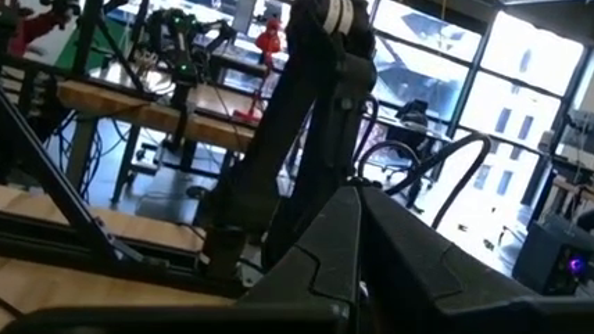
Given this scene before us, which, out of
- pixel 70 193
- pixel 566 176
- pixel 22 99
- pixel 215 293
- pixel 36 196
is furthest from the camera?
pixel 566 176

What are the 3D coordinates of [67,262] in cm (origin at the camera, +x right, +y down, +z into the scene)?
(-27.5, 11.4, 56.6)

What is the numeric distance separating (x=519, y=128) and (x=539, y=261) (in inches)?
88.71

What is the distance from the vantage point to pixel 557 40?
4.668 m

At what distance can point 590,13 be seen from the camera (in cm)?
461.3

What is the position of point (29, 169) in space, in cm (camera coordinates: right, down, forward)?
(-30.5, 0.2, 53.5)

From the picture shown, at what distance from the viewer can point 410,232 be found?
0.261 feet

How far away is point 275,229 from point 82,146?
1243mm

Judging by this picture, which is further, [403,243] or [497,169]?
[497,169]

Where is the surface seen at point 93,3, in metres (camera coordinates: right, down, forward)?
(-0.684, -0.554, 1.517)

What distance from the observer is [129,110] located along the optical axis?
4.842ft

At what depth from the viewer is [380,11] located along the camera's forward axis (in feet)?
14.510

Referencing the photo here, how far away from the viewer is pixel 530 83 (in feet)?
15.618

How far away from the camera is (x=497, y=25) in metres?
4.566

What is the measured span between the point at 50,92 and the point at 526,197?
4.730 meters

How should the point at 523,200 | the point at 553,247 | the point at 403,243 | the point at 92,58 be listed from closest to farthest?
the point at 403,243 < the point at 92,58 < the point at 553,247 < the point at 523,200

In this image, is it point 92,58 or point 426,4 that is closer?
point 92,58

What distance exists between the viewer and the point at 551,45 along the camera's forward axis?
467.5 centimetres

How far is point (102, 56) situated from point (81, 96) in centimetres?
63.0

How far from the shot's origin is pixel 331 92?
0.431 meters

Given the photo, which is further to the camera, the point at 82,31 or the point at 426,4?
the point at 426,4

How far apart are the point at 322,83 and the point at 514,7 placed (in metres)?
4.958

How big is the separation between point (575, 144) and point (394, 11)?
2.110m
